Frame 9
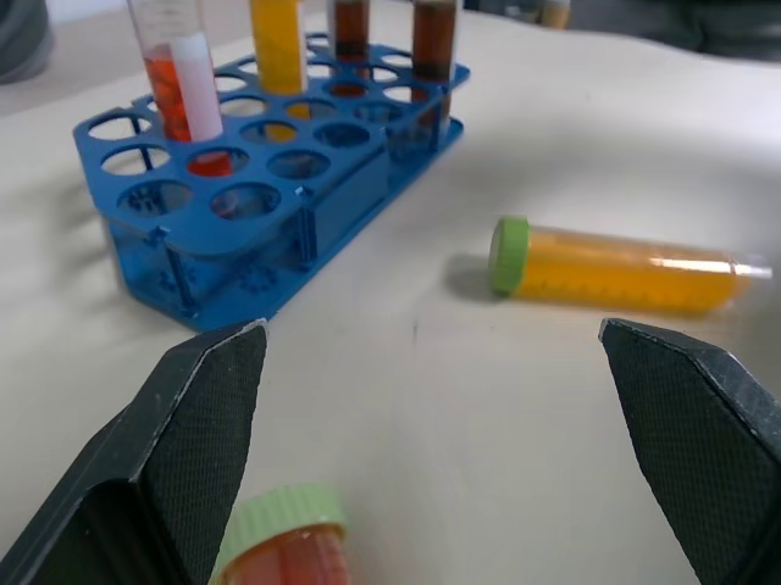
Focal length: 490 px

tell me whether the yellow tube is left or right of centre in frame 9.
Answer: right
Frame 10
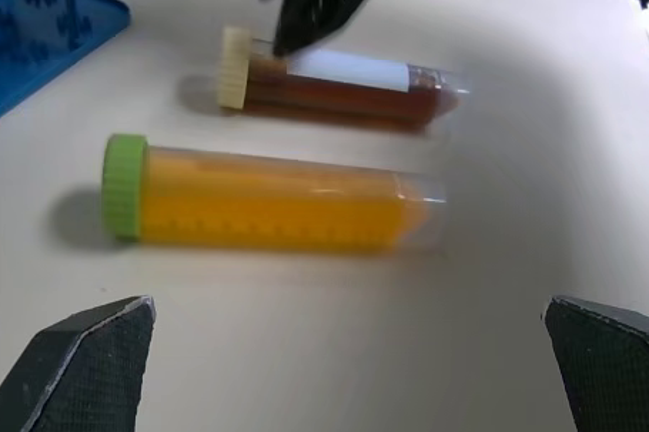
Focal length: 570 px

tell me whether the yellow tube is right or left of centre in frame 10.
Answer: left
